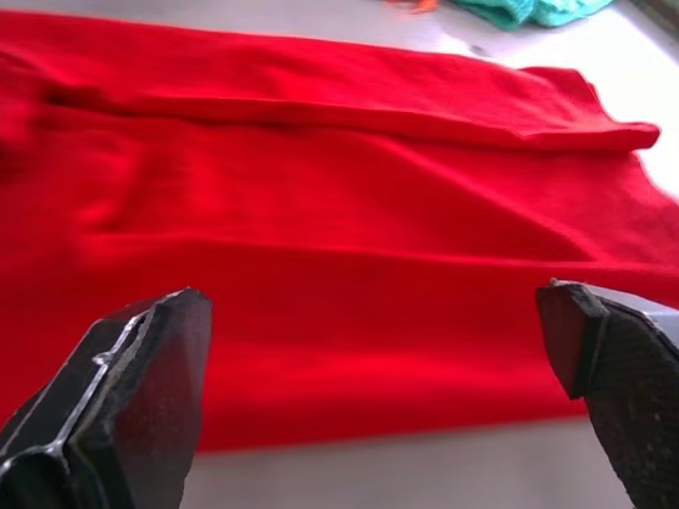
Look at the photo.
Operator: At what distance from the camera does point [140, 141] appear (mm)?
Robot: ~190 millimeters
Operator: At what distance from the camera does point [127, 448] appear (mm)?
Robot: ~59 millimeters
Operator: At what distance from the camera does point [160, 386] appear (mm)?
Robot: ~69 millimeters
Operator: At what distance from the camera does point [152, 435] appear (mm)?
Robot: ~67 millimeters
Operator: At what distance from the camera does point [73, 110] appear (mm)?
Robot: ~197 millimeters
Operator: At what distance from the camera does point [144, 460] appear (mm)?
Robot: ~63 millimeters
